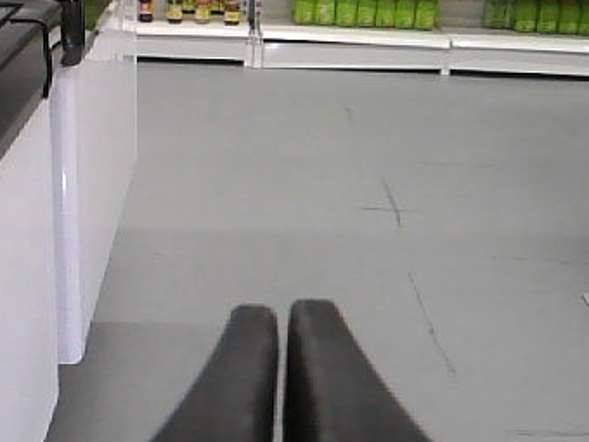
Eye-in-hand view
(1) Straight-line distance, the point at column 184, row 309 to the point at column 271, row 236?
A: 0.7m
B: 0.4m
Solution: B
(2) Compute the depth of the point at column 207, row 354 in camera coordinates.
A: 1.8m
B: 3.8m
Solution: A
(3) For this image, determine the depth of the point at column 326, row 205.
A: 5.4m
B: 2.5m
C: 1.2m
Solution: B
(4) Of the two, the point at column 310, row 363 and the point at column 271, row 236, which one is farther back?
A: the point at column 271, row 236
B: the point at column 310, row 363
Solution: A
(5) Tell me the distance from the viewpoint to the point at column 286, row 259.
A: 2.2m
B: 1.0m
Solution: A
